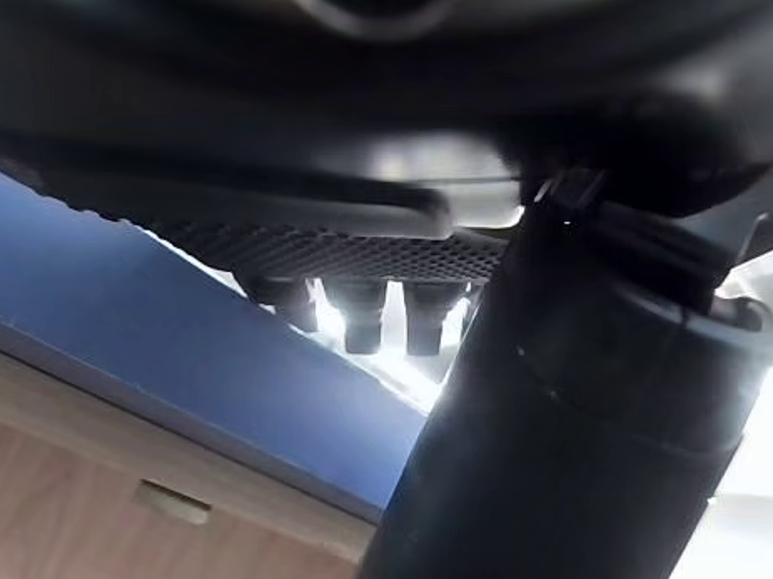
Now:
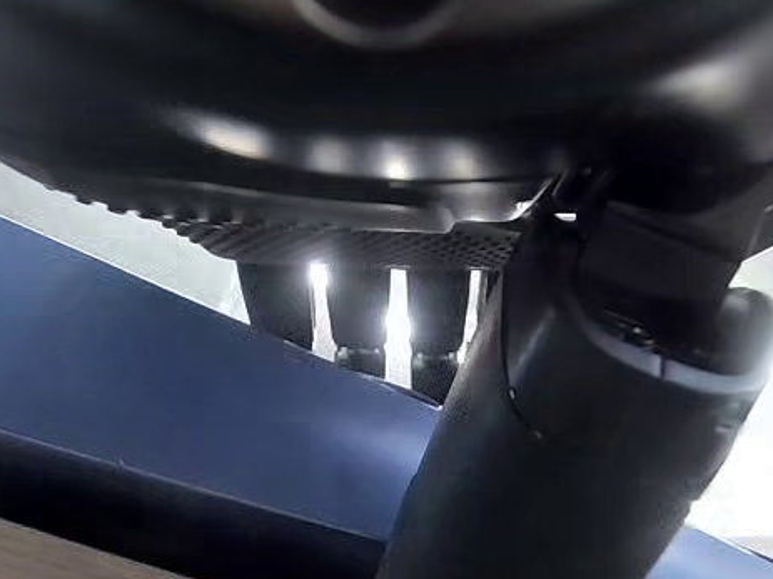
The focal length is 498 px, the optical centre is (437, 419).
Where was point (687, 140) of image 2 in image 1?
on the gripper
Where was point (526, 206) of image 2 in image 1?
on the gripper
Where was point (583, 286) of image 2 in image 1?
on the gripper
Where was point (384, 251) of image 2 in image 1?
on the gripper
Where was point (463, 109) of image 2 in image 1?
on the gripper
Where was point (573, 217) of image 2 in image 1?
on the gripper
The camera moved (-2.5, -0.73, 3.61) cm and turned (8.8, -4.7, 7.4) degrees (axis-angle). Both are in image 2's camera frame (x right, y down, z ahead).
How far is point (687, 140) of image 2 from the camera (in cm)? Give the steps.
Match in image 1: it moves with the camera, so can't triangulate
Depth ≈ 4.6 cm
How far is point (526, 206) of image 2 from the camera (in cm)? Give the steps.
Match in image 1: it moves with the camera, so can't triangulate
Depth ≈ 5.6 cm
